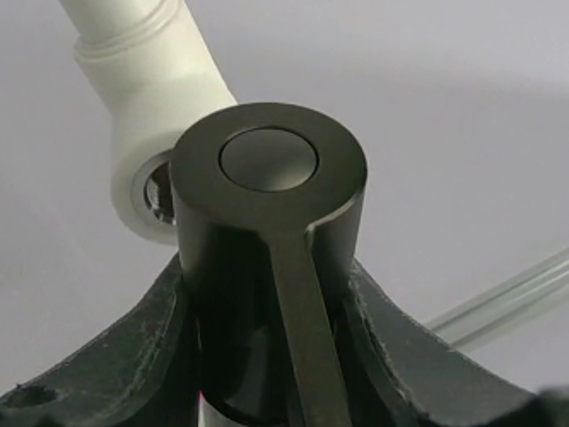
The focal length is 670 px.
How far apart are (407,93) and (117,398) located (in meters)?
0.494

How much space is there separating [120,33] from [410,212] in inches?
17.40

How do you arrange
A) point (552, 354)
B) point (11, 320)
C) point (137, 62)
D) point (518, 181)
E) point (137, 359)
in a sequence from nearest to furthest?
point (137, 359) → point (137, 62) → point (11, 320) → point (518, 181) → point (552, 354)

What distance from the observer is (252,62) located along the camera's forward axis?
50.9 cm

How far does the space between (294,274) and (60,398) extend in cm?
3.7

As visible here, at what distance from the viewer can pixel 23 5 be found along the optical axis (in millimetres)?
463

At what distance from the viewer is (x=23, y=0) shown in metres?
0.461

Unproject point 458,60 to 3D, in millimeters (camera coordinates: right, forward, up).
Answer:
(140, 536, 123)

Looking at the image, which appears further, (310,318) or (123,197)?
(123,197)

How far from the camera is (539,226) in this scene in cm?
60.7

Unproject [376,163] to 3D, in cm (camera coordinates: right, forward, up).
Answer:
(7.7, 55.7, 4.2)

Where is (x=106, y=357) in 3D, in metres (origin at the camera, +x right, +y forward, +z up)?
(-0.024, 0.089, -0.019)

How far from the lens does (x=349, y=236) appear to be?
10.8 cm

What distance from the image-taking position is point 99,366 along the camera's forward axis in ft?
0.280

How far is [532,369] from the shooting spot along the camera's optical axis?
627 millimetres

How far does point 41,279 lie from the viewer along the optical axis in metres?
0.539

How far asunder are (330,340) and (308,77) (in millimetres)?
447

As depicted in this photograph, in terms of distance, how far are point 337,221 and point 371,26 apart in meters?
0.441

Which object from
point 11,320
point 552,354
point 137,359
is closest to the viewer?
point 137,359

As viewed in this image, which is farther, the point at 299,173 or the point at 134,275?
the point at 134,275

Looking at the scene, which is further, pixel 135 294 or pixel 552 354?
pixel 552 354

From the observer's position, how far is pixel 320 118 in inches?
4.47

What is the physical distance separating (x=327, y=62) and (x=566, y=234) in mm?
280
